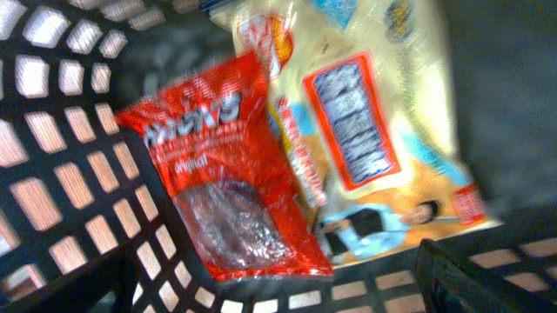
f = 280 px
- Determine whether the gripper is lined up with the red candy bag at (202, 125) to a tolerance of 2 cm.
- no
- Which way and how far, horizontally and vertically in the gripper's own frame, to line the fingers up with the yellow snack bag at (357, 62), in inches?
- You'd move 1.8 in right and 1.9 in up.
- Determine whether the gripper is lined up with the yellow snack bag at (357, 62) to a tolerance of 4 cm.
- no
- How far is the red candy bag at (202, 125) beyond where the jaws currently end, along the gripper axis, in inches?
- Looks like 4.1 in.
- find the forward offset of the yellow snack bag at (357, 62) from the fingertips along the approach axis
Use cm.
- Around 10.4 cm to go.
